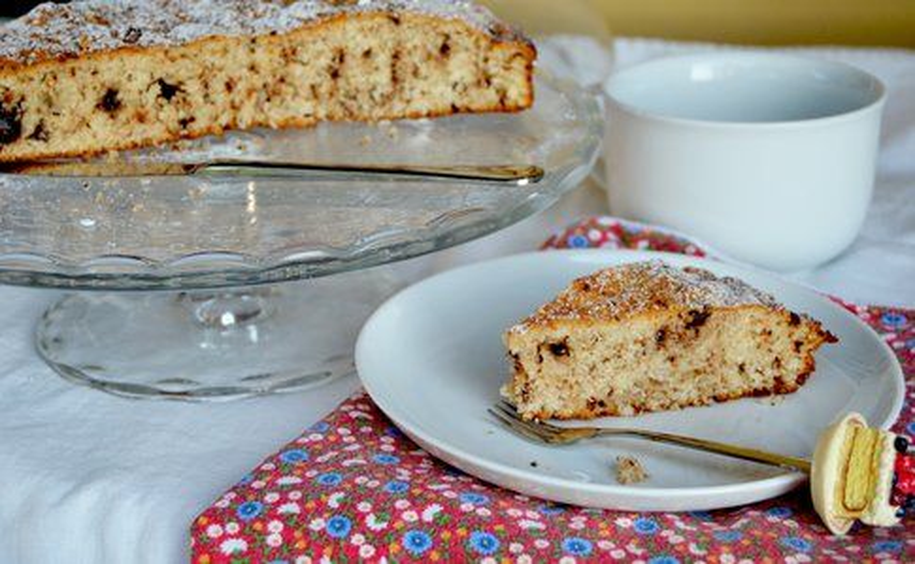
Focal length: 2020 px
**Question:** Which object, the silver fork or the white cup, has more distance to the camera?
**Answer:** The white cup.

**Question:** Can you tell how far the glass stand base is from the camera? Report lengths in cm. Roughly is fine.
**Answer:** 82 centimeters.

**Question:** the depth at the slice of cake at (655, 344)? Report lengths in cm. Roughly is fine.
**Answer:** 71 centimeters.

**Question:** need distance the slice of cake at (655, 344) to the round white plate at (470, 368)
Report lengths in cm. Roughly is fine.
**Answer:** 7 centimeters.

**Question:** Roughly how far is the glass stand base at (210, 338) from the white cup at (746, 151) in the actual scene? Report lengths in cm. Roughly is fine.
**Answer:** 24 centimeters.

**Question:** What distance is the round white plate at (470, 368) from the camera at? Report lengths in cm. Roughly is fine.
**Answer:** 74 centimeters.

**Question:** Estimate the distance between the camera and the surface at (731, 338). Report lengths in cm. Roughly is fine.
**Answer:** 72 centimeters.

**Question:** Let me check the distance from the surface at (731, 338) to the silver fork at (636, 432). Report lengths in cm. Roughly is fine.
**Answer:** 6 centimeters.

